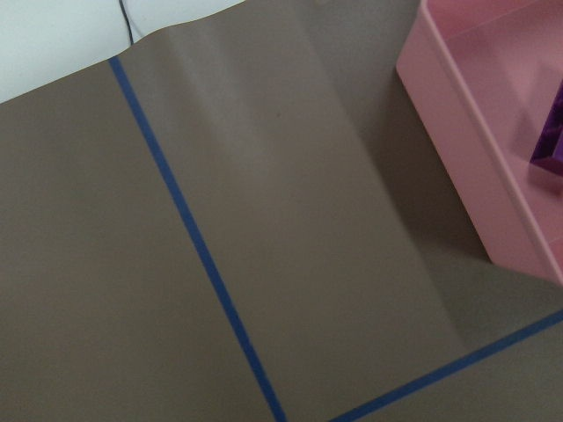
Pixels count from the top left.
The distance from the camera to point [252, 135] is 39 centimeters.
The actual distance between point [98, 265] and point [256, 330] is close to 16 centimeters.
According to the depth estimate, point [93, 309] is 38 centimeters from the camera.
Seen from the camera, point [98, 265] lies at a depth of 38 centimeters.
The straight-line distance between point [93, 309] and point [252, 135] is 22 centimeters.
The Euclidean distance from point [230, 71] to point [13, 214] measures 24 centimeters.
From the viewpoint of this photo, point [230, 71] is 40 centimeters away.
